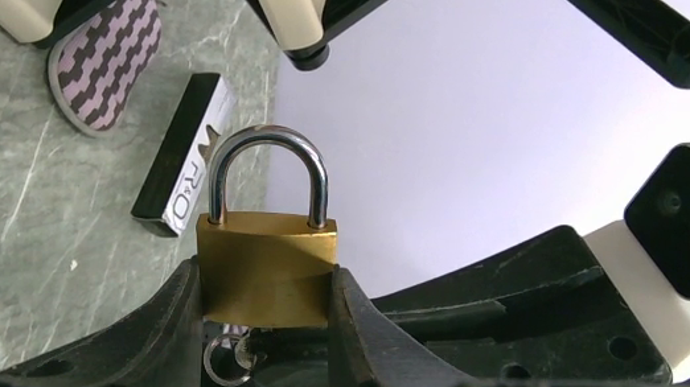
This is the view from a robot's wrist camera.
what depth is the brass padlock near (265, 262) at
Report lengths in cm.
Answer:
13.5 cm.
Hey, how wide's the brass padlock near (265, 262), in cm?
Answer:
3.6 cm.
